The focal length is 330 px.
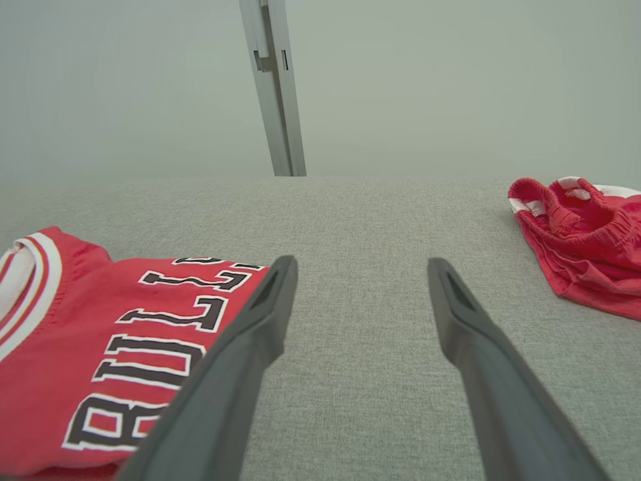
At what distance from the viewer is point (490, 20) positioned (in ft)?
1.838

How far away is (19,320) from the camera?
0.214 metres

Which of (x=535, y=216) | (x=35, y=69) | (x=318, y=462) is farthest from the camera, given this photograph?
(x=35, y=69)

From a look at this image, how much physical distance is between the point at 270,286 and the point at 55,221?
1.379 ft

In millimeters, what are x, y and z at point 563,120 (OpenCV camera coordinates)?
(500, -247, 625)

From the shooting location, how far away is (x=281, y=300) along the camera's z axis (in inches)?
3.61

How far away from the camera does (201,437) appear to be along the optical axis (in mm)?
58

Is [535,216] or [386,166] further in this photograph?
[386,166]

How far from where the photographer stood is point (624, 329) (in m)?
0.198

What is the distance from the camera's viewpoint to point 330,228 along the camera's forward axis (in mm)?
322

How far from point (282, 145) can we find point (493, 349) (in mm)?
735

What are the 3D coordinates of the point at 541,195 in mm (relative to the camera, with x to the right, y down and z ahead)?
(199, -41, 278)

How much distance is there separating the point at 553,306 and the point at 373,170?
572 millimetres

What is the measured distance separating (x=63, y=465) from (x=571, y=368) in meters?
0.266

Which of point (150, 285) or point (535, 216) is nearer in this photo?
point (150, 285)

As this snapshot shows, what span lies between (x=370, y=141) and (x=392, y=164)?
0.074m

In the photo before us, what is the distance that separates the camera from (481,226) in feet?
1.002

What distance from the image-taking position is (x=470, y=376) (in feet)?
0.230

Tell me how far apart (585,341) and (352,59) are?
2.014ft

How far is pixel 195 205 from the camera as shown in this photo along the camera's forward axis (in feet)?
1.299

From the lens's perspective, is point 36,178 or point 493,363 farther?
point 36,178

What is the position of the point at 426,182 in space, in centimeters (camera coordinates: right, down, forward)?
(13.8, -7.4, 41.3)

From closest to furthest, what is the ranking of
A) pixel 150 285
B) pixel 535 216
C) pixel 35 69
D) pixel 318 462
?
pixel 318 462
pixel 150 285
pixel 535 216
pixel 35 69
